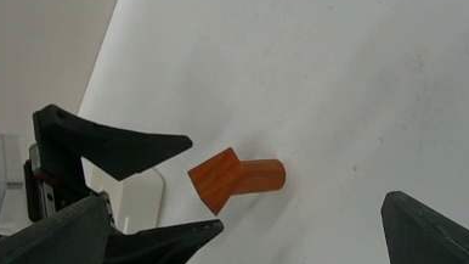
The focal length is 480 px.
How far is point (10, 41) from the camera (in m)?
0.654
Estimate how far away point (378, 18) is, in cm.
35.2
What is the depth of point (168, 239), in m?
0.343
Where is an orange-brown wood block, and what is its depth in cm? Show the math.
Pixel: (222, 177)
Edges: (227, 148), (245, 192)
Size in pixels = √((245 − 227)² + (192 − 148)²) = 48 px
Actual size ≈ 4.1 cm
Depth = focal length × actual size / size in pixels = 480 × 4.1 / 48 = 41.0 cm
